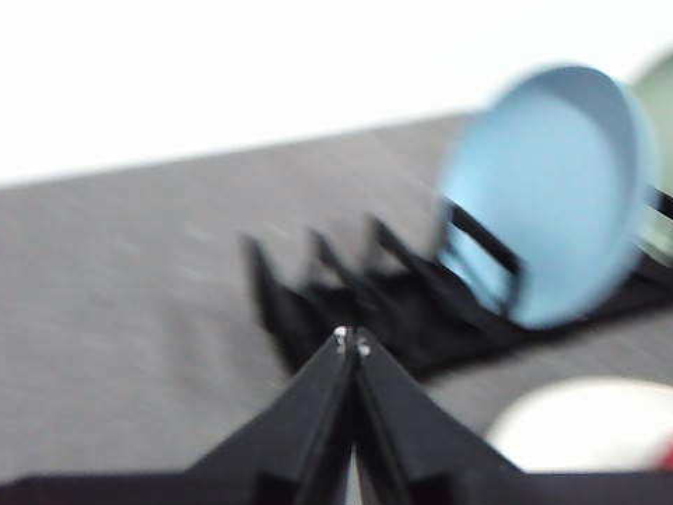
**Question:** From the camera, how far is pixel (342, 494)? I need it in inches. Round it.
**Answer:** 4 inches

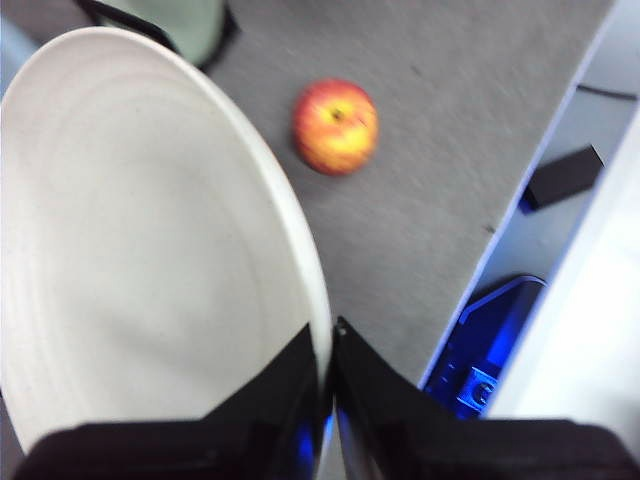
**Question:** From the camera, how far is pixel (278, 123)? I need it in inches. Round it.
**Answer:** 17 inches

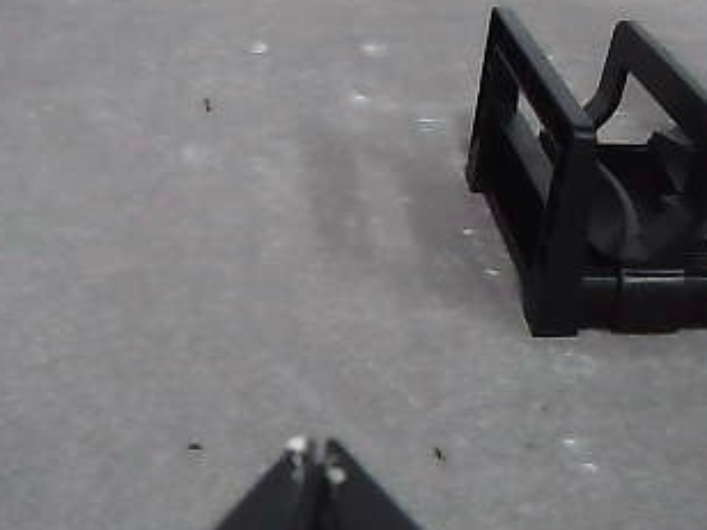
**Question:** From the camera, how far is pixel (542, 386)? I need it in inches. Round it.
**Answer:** 13 inches

